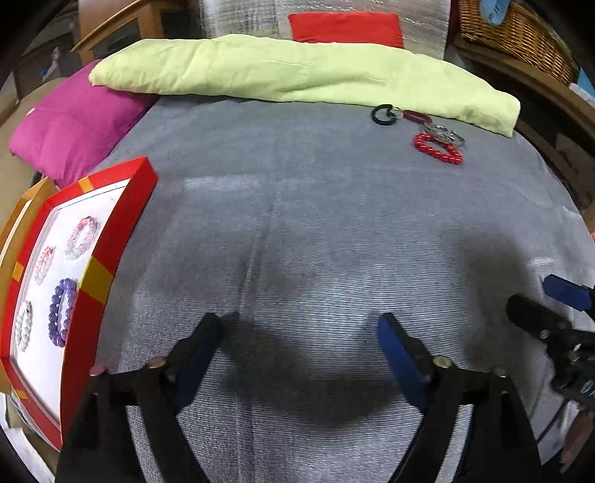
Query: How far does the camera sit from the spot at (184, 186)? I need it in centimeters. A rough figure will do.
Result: 19 cm.
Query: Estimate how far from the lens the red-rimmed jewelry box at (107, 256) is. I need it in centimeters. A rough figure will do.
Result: 13 cm.
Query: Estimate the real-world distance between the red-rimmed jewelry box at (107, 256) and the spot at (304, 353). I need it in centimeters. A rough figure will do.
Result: 16 cm.
